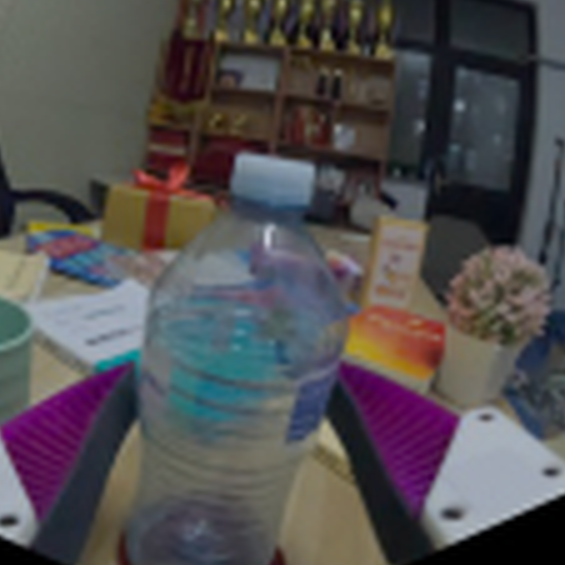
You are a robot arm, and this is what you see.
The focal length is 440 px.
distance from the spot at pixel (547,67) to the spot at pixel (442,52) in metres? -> 1.00 meters.
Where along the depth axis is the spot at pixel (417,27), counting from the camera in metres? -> 3.01 meters.
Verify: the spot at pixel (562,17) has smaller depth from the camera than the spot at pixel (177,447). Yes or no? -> No.
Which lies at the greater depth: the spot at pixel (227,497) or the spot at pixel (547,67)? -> The spot at pixel (547,67).
